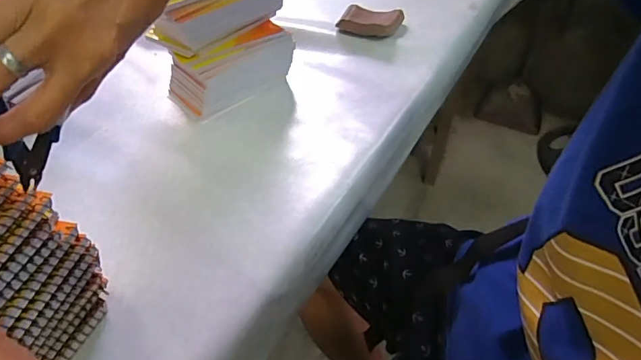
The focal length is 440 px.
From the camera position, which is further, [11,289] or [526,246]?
[526,246]

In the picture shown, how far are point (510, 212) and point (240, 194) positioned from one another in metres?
1.338

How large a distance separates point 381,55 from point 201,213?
1.120ft

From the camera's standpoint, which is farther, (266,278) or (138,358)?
(266,278)

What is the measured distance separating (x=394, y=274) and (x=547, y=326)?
0.283 meters

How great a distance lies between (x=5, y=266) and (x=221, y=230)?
0.175 m

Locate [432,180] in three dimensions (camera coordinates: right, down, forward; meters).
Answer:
(0.398, -0.003, 1.616)

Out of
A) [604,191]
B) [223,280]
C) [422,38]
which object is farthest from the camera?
[422,38]

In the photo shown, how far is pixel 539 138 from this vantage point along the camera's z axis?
1766mm

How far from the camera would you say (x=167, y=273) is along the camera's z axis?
376 mm

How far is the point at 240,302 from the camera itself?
0.363 metres

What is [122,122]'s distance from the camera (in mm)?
508

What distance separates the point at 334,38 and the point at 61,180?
0.403m

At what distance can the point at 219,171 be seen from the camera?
0.461 m

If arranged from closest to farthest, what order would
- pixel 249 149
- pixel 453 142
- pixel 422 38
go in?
pixel 249 149
pixel 422 38
pixel 453 142

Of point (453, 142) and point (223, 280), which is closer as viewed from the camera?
point (223, 280)

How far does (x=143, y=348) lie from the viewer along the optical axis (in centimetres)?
33.5

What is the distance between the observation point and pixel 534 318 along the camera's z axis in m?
0.315

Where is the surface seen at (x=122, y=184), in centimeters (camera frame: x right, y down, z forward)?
(-20.3, 0.5, 44.6)

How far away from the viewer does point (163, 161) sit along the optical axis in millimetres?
468

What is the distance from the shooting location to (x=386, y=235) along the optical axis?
0.626m

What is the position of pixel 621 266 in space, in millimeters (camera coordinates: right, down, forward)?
(166, 47, 258)
